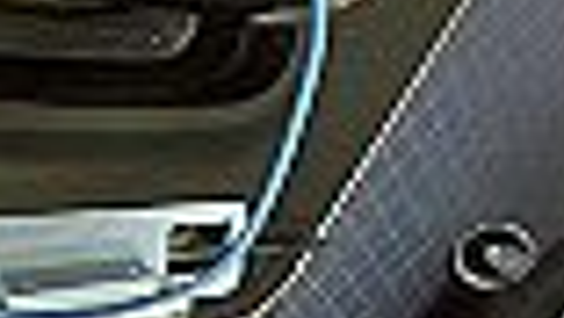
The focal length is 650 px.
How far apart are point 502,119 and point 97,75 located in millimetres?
1017

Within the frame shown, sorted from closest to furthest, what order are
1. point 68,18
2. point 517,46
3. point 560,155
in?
1. point 68,18
2. point 517,46
3. point 560,155

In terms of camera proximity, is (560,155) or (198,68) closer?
(198,68)

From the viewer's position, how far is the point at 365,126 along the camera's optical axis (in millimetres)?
405

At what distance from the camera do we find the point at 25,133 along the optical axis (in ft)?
0.82

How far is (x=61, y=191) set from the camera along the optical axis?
27.1cm

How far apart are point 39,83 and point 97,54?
0.193 ft

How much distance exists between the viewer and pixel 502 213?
132.6cm

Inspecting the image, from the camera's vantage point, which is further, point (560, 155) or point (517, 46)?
point (560, 155)

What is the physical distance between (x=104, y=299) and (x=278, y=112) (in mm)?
134

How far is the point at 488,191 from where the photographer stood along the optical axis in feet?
4.12

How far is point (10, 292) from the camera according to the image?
242mm

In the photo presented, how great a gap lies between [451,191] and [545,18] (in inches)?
12.45

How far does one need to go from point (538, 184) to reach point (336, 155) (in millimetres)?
1089

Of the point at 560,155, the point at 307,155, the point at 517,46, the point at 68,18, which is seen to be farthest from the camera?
the point at 560,155

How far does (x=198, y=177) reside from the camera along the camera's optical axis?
32.1 cm

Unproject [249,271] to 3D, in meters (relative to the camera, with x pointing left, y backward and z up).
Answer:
(0.018, -0.361, -0.063)

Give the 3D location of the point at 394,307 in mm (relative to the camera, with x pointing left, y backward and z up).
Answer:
(-196, -1177, -265)

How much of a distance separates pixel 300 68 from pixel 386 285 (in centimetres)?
88.1

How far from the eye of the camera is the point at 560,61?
1.26 m

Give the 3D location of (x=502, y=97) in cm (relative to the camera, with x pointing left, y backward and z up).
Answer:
(-36.1, -117.8, 9.8)

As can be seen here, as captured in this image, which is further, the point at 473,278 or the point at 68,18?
the point at 473,278

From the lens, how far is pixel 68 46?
0.992 feet
